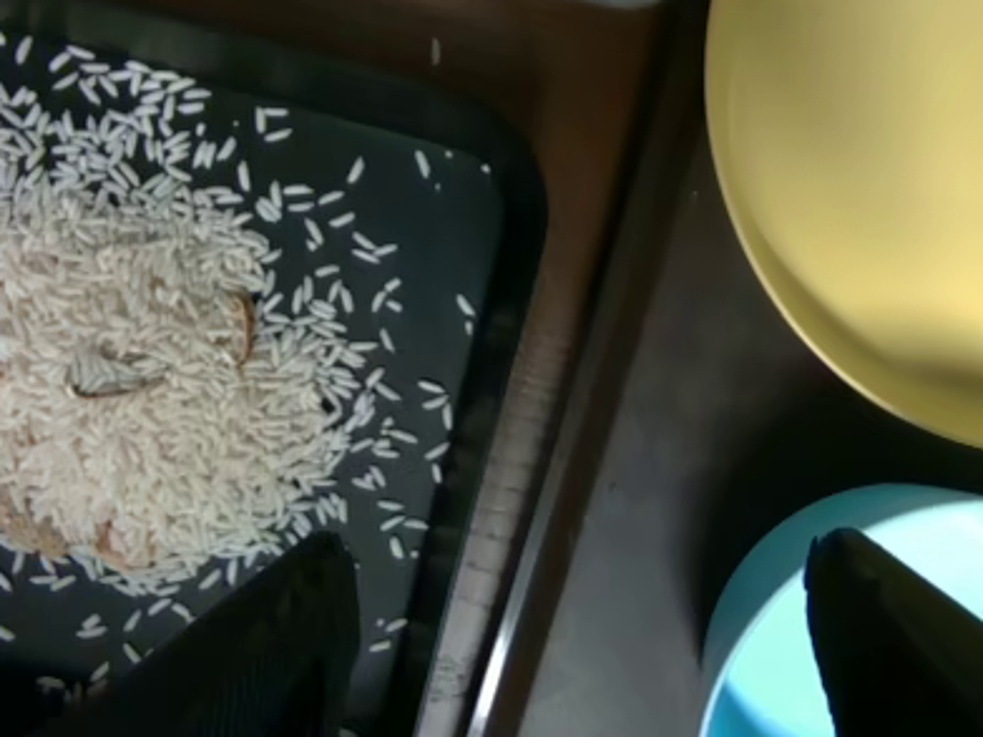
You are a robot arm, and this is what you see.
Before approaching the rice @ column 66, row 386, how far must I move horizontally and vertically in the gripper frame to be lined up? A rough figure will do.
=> It's 12 centimetres to the left and 4 centimetres down in the gripper's frame.
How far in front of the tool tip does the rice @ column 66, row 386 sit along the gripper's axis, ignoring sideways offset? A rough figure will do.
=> 9 centimetres or so.
